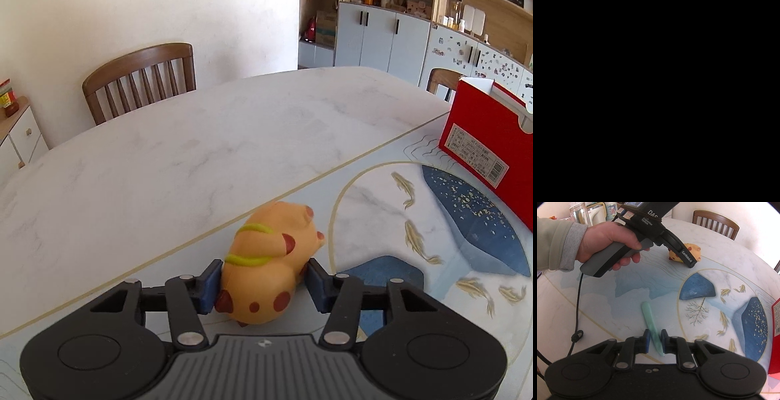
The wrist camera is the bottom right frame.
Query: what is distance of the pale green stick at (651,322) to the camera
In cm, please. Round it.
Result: 18
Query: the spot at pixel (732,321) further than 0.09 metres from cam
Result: yes
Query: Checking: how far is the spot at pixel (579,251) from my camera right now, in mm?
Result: 126
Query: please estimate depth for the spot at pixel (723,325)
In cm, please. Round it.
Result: 18
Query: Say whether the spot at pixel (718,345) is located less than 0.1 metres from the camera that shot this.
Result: no
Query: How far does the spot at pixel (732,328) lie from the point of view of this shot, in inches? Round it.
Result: 7
